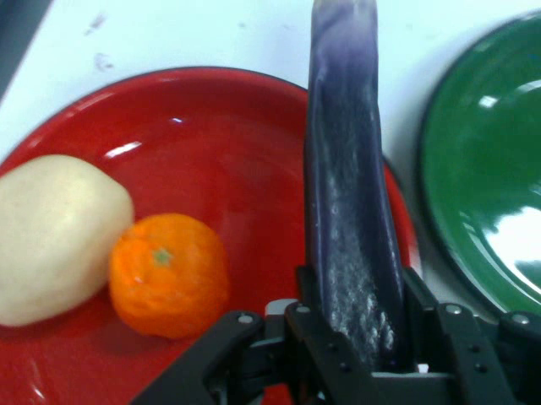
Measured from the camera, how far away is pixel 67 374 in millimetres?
274

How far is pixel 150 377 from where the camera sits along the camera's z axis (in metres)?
0.271

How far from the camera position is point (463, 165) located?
0.298m

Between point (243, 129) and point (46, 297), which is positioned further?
point (243, 129)

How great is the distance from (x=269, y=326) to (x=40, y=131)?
216 mm

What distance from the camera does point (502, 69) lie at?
312mm

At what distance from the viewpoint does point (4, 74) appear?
351 mm

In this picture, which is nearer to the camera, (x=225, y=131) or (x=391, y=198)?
(x=391, y=198)

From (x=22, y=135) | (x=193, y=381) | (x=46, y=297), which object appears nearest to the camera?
(x=193, y=381)

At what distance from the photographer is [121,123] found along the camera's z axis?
1.033 feet

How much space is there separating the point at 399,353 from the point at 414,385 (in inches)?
1.95

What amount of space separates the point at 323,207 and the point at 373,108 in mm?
45

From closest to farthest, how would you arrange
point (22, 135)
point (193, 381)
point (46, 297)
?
1. point (193, 381)
2. point (46, 297)
3. point (22, 135)

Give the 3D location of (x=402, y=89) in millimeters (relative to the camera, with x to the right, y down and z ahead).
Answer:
(83, -71, 323)

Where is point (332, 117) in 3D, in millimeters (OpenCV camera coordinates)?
(23, -31, 190)

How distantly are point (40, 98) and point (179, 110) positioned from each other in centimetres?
9.9

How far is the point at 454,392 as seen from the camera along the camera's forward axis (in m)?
0.104

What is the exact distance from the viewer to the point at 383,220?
0.576 ft

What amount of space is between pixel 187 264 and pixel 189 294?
0.014 meters

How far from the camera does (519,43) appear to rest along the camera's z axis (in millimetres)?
311

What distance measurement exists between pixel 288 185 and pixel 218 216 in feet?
0.149

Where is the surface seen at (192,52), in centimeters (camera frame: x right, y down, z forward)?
(-5.3, -10.1, 34.6)

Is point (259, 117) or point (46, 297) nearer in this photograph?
point (46, 297)
